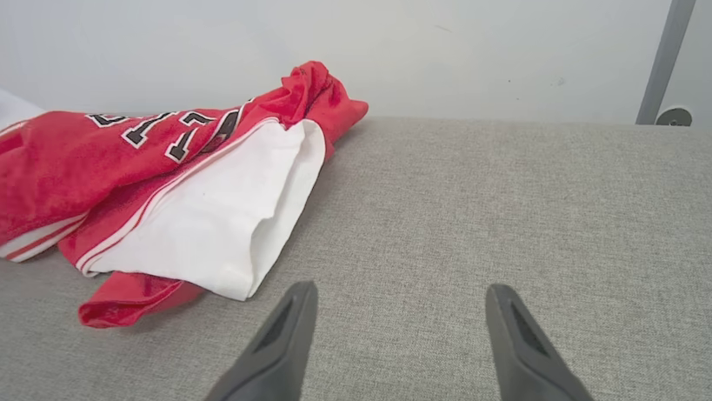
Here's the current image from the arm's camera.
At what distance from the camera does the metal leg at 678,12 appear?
18.5 inches
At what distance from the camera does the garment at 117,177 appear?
12.2 inches
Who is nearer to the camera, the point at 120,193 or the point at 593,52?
the point at 120,193
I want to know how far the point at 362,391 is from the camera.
7.9 inches
